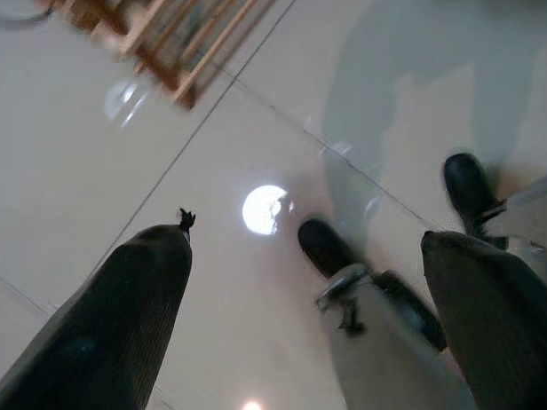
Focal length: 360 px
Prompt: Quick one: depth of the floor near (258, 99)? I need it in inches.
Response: Roughly 27 in.

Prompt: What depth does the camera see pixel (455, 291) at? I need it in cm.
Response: Maybe 8 cm.

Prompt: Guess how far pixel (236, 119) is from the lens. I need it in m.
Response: The camera is 0.68 m from pixel (236, 119).

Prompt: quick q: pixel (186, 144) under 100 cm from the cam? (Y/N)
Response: Y

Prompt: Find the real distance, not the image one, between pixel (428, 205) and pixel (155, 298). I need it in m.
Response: About 0.67 m, straight-line.

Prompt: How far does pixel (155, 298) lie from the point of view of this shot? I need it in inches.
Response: About 3 in.

